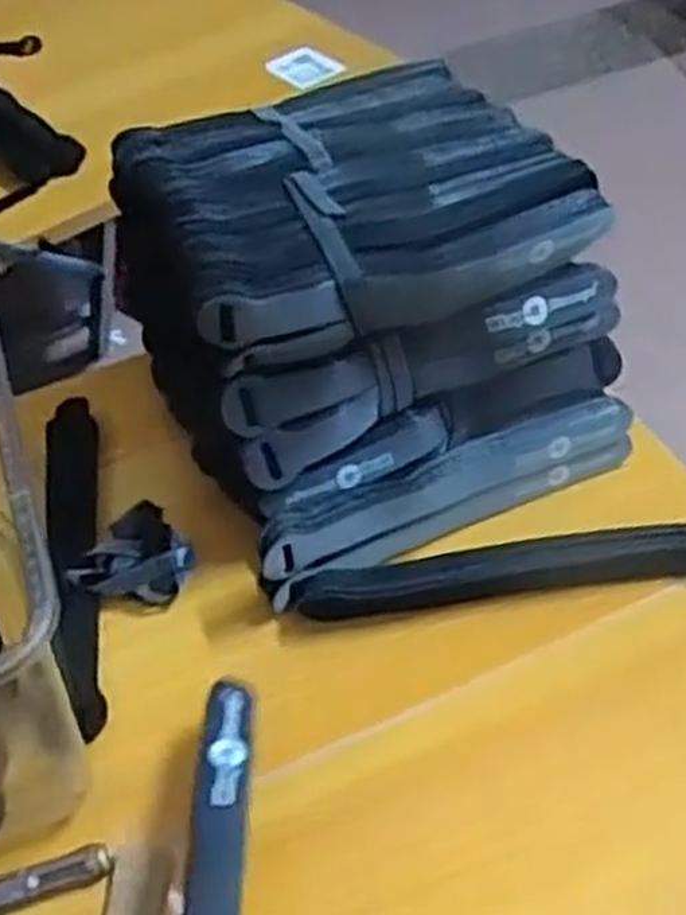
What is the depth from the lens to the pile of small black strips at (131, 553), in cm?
51.9
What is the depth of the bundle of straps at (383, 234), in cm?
53.8
